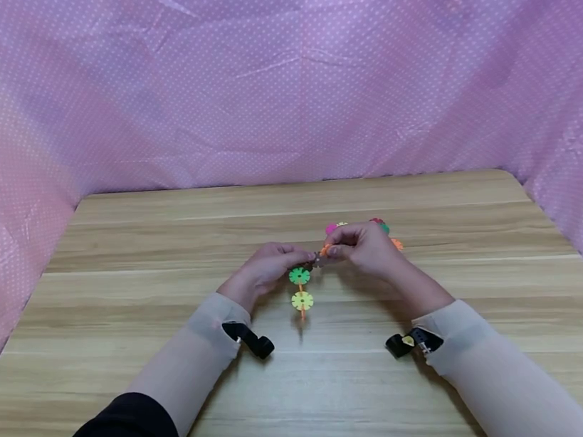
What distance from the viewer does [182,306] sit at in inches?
22.39

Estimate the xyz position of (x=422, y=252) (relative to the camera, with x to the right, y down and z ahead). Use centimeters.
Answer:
(23.6, 6.9, 65.3)

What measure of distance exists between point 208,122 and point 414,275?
1.588 feet

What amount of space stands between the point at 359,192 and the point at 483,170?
0.284 m

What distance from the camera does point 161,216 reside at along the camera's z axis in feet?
2.316

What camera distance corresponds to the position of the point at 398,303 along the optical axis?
1.946 feet

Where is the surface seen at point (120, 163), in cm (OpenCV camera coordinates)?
(-39.3, -14.0, 70.7)

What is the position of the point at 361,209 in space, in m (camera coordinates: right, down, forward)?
(0.143, -0.022, 0.727)

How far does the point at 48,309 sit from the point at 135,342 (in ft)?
0.649

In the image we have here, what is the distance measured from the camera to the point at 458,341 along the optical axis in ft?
1.474

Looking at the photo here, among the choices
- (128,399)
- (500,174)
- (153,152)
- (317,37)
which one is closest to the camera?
(128,399)

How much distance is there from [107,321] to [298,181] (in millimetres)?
513

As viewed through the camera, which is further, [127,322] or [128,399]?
[127,322]

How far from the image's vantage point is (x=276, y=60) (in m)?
0.559

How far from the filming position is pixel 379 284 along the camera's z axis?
1.996 ft

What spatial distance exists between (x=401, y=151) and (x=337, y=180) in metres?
0.151

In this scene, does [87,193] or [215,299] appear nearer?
[215,299]

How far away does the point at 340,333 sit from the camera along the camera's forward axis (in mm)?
552

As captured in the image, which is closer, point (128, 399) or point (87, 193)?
point (128, 399)

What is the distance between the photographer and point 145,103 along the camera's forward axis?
0.603m

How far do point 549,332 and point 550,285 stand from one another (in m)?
0.093

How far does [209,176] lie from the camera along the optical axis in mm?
770

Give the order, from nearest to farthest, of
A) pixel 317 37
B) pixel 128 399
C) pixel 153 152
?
pixel 128 399 < pixel 317 37 < pixel 153 152
